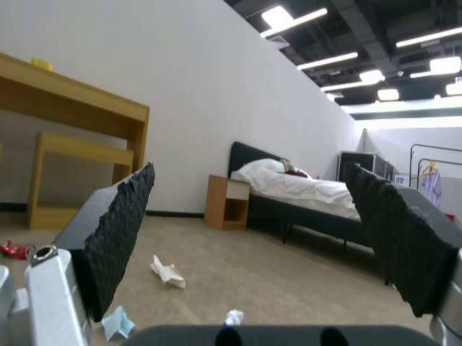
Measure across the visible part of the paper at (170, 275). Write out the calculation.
Real span ≈ 22.6 cm
Opposite edges: (153, 256), (181, 288)
Span in pixels = √((181 - 153)² + (288 - 256)²) = 43 px
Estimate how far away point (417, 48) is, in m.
5.988
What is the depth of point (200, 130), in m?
2.848
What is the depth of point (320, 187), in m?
2.254
